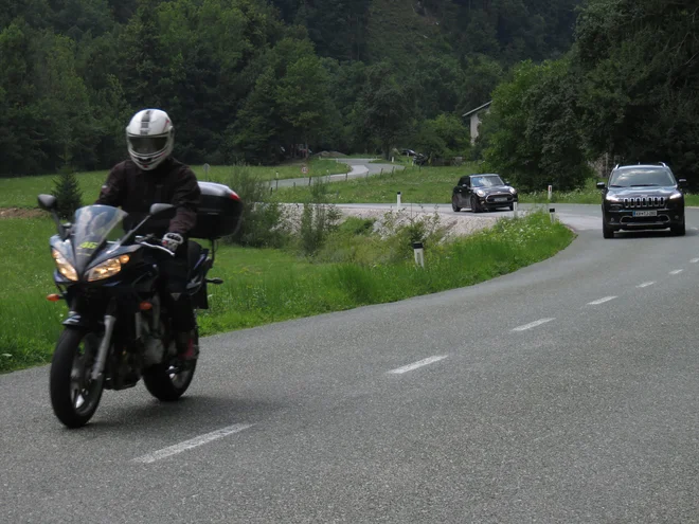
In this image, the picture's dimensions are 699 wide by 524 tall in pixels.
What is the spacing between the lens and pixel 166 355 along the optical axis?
25.2 ft

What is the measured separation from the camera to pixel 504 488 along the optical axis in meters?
5.61

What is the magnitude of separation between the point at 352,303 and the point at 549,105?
5942 centimetres

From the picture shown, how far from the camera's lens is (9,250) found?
4834cm

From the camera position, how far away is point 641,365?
9.65m

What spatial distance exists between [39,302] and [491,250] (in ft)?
36.1

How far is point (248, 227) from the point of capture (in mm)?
53125

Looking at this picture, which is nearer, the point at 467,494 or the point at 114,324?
the point at 467,494

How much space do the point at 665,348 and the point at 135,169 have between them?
5.39 m

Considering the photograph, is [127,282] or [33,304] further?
[33,304]

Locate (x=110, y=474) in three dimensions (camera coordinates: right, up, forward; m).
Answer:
(-1.19, -1.06, 5.88)

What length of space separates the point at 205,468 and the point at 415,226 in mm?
30063

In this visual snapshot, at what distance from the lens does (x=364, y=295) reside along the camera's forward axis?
17.6m

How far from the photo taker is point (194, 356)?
7988 millimetres

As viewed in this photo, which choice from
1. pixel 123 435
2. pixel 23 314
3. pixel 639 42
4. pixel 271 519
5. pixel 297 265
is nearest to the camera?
pixel 271 519

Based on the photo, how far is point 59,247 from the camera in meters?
7.00

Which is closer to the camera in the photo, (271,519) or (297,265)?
(271,519)

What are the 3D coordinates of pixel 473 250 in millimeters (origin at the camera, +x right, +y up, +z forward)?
(2495, 234, 23578)

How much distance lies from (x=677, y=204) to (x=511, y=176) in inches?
1977

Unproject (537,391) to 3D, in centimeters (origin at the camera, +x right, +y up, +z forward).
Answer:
(134, -92, 841)

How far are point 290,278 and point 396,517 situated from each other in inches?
589

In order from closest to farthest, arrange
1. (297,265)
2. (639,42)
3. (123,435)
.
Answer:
(123,435) → (297,265) → (639,42)

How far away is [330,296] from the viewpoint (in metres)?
17.0
